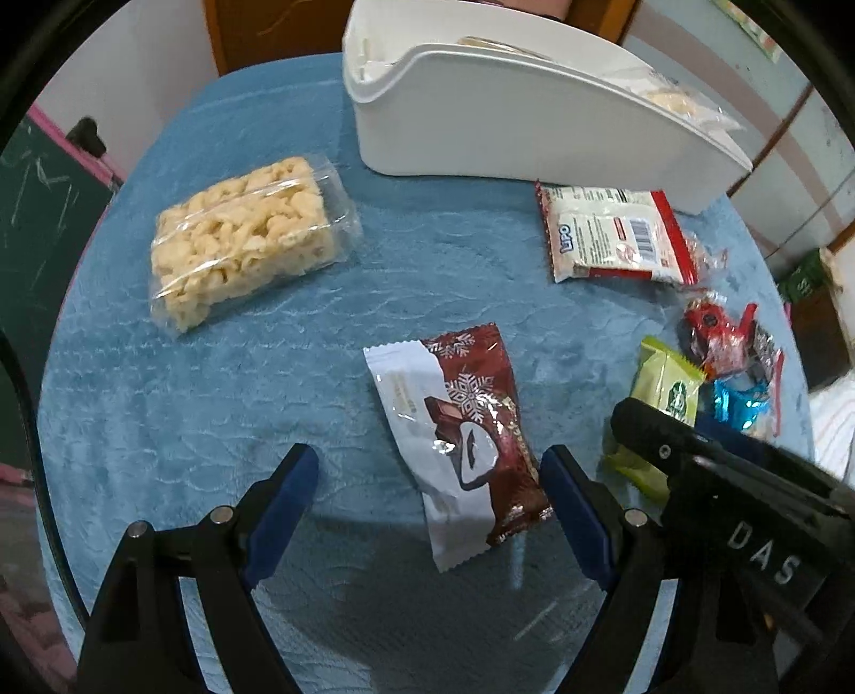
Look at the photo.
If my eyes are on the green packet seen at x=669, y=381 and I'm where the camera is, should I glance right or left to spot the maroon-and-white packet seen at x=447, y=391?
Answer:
Left
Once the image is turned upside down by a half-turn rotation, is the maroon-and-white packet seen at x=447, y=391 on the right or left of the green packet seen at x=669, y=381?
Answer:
Right
